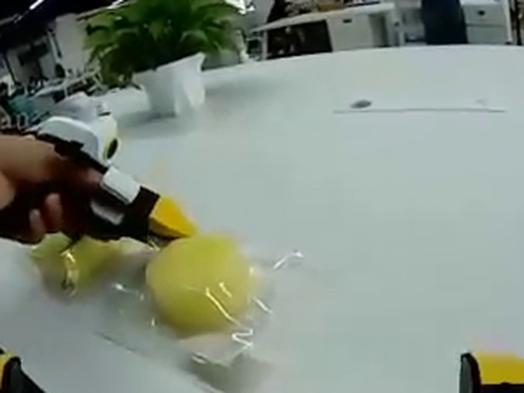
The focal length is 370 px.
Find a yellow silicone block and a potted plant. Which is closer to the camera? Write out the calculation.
Yellow silicone block: at (200, 276), depth ≈ 26.0 cm
Potted plant: at (151, 42), depth ≈ 75.8 cm
Depths: 26.0 < 75.8
Closer to the camera: yellow silicone block
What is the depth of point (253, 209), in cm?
40.0
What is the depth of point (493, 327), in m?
0.190
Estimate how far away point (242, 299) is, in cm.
26.3
